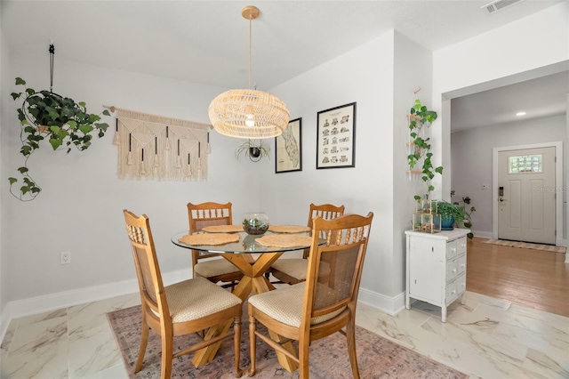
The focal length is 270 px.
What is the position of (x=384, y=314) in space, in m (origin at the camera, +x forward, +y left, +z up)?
(2.44, -0.89, -1.11)

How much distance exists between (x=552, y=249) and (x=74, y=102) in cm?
744

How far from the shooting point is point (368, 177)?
8.63ft

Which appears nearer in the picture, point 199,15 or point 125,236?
point 199,15

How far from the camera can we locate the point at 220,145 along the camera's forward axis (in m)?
3.74

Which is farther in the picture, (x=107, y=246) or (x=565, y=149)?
(x=565, y=149)

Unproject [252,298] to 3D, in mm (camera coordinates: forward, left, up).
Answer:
(1576, 186, -625)

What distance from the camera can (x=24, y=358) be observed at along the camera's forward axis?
6.00 feet

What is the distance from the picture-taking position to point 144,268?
1.49m

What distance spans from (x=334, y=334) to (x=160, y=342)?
129 cm

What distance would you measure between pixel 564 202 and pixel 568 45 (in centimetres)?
451

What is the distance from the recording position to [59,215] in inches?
107

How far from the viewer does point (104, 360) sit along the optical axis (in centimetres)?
179

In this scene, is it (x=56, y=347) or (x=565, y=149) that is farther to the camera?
(x=565, y=149)

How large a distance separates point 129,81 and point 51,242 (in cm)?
186

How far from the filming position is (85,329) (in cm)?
221

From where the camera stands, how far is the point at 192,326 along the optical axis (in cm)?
144

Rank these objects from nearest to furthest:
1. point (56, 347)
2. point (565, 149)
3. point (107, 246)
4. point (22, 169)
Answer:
point (56, 347)
point (22, 169)
point (107, 246)
point (565, 149)

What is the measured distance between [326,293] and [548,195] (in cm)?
638

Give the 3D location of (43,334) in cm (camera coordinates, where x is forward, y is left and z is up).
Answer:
(214, 188, -113)

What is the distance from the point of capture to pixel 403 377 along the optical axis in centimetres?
161

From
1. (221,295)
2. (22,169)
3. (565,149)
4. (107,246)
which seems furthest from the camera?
(565,149)

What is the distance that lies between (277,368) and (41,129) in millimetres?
2642
